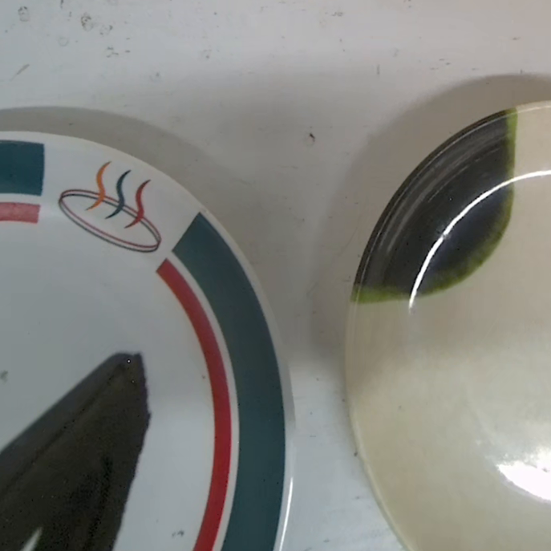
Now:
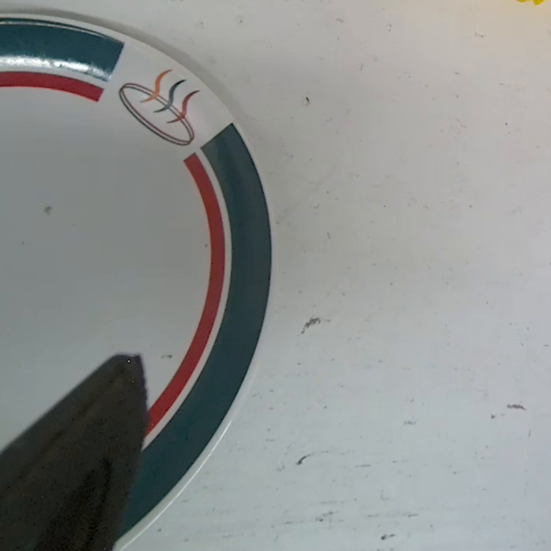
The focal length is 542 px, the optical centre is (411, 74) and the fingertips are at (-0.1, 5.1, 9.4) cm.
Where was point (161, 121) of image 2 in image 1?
[118, 227]
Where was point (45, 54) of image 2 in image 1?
out of view
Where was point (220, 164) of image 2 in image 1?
[200, 264]
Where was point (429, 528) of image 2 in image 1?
out of view
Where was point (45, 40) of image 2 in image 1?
out of view
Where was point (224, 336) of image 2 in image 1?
[243, 493]
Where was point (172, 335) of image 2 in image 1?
[180, 501]
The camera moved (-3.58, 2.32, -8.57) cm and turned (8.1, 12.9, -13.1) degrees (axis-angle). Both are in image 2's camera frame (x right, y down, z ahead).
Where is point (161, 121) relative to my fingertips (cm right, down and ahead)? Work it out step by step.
In image 1: (118, 227)
Lens distortion: small
With the camera's turn undone = (118, 227) rotated by (-8.1, -12.9, 13.1) degrees = (-131, 245)
Parallax in x = -131 - 161 = -292 px
Pixels from centre = -131 - 411 = -542 px
Depth = (focal length · move right - pixels from centre · move ahead) / parallax = (542 · (-3.58) - (-542) · (-8.57)) / (-292) = (-1940.36 - 4644.94) / (-292) = -6585.3 / (-292) = 22.6 cm
Right of the camera ≈ -10.4 cm
Down from the camera ≈ 1.8 cm
From the fingertips = (right, down, depth) - fingertips = (-10.4, 1.8, 22.6) - (-0.1, 5.1, 9.4) = (-10.3, -3.3, 13.2) cm
Would the fingertips close on that exact spot? no
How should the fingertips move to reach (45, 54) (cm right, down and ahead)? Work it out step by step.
In image 1: out of view, so can't triangulate
Estimated depth ≈ 21.4 cm
Right of the camera = (x - centre x) · depth / focal length = (45 - 411) · 21.4 / 542 = -14.5 cm
Down from the camera = (y - centre y) · depth / focal length = (54 - 74) · 21.4 / 542 = -0.8 cm
From the fingertips = (right, down, depth) - fingertips = (-14.5, -0.8, 21.4) - (-0.1, 5.1, 9.4) = (-14.4, -5.9, 12.0) cm
Would the fingertips close on that exact spot? no
